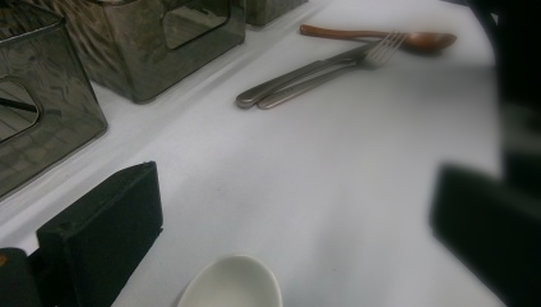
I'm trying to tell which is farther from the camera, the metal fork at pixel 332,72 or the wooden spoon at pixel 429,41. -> The wooden spoon
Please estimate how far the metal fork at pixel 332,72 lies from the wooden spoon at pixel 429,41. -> 140 mm
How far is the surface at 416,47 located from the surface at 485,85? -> 82 mm
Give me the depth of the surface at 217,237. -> 150 mm
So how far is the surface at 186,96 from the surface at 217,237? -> 130 mm
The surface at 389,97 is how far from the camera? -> 256 mm
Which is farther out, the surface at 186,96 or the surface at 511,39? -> The surface at 511,39
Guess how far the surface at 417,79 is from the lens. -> 284 mm
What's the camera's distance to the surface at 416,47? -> 320 mm
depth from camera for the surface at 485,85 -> 289 mm
